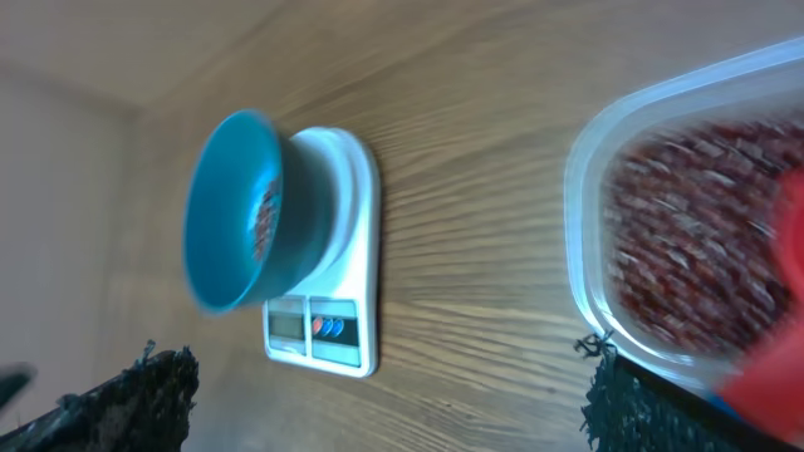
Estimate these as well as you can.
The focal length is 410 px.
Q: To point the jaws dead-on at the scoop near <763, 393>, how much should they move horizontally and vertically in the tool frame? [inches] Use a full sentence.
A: The sideways and vertical offset from the gripper's axis to the scoop near <763, 393> is 4.4 in to the right and 1.1 in down.
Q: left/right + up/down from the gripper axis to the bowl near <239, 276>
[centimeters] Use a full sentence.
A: In gripper coordinates, pointing the fingers straight at the bowl near <239, 276> calls for a shift of 15.2 cm to the left and 13.3 cm down.
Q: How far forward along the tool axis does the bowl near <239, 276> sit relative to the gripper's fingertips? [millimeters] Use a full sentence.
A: The axial distance from the jaws to the bowl near <239, 276> is 255 mm.
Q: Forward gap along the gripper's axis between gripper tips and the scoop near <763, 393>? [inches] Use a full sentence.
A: The approach depth from the fingertips to the scoop near <763, 393> is about 0.8 in.
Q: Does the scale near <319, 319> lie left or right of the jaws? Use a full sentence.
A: The scale near <319, 319> is positioned to the gripper's left.
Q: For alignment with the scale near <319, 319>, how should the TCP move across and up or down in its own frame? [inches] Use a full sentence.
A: To center the scale near <319, 319> on the tool axis, the gripper moves 2.8 in to the left and 6.2 in down.
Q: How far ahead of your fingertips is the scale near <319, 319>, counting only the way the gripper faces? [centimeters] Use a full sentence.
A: In the gripper's forward direction, the gap from the tips to the scale near <319, 319> measures 22.3 cm.
